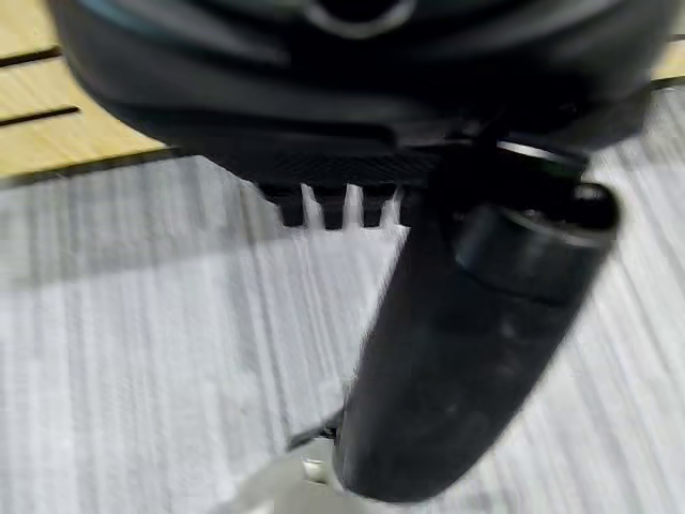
How far back from the lens is the surface at [289, 438], in centimetres? Tell me briefly.
Answer: Around 53.6 cm.
Find the distance between the surface at [31, 293] and the camera. Use centimetres. Tell me briefly.
Answer: Approximately 55.5 cm.
Tell me which of the surface at [421, 465] and the surface at [34, 482] sits nearer to the lens. Tell me briefly.
Answer: Should be the surface at [421, 465].
Estimate the camera's range to the surface at [81, 51]. Use centimetres. Answer in a sentence.
Answer: It's roughly 4.2 cm from the lens.
Distance of the surface at [29, 257] from camera < 100 cm?
Answer: yes
How far is the surface at [66, 492] from me, looking through this camera, in centimetres? Answer in a sentence.
Answer: Its depth is about 48.5 cm.
